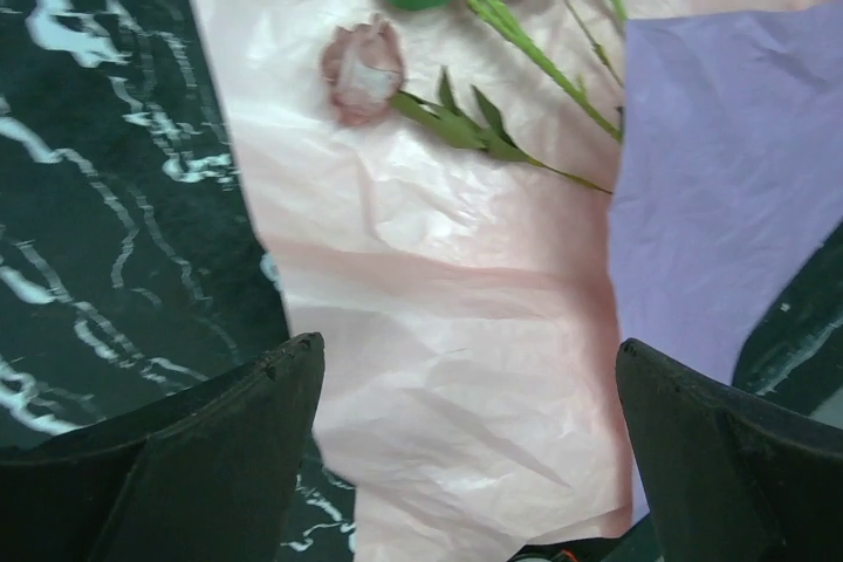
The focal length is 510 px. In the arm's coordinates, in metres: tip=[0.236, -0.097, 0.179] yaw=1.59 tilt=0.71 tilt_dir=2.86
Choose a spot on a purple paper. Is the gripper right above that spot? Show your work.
Purple paper: at (782, 102)
Going straight down, the gripper lands at: (408, 267)
Offset right in the picture: about 0.195 m
Offset up in the picture: about 0.090 m
Picture right, in the arm's axes = (cos(yaw), sin(yaw)) = (cos(1.59), sin(1.59)) = (-0.019, 1.000)
Picture up, in the arm's axes = (-sin(yaw), cos(yaw)) = (-1.000, -0.019)
Move = offset right * picture right + offset up * picture up = 0.195 * (-0.019, 1.000) + 0.090 * (-1.000, -0.019) = (-0.094, 0.193) m
Goal = tip + move = (0.236, -0.097) + (-0.094, 0.193) = (0.142, 0.096) m
Distance to move = sqrt((-0.094)^2 + 0.193^2) = 0.215 m
Lined up (within 0.02 m)? 0.215 >= 0.02, so no
